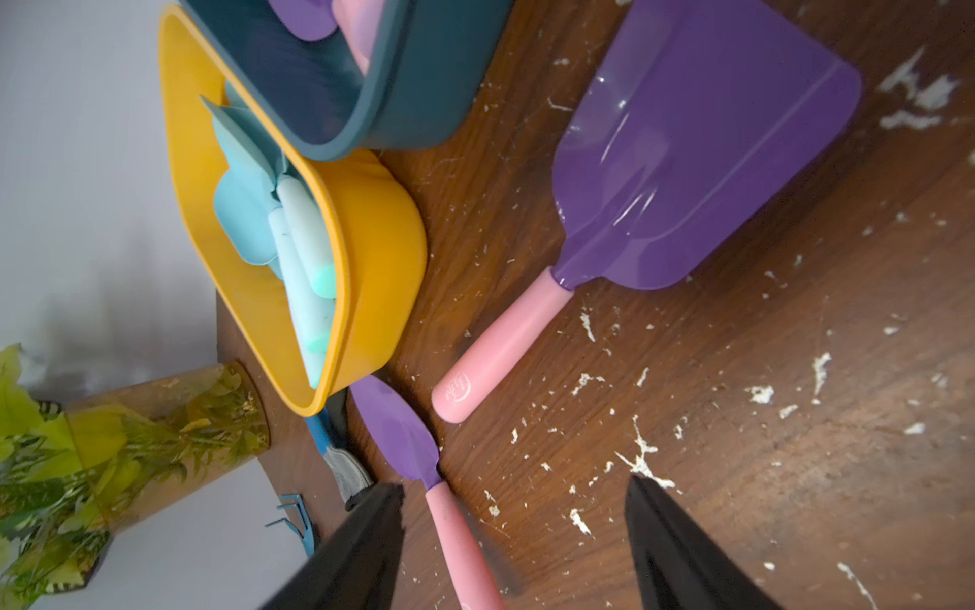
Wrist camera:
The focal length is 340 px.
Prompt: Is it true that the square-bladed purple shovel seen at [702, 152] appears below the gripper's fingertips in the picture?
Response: No.

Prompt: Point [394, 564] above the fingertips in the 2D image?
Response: No.

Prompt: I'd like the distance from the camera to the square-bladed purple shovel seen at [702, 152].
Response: 11.7cm.

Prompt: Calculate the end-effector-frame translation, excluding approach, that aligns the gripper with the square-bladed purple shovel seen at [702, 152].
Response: Roughly 6.6cm to the right and 8.0cm up.

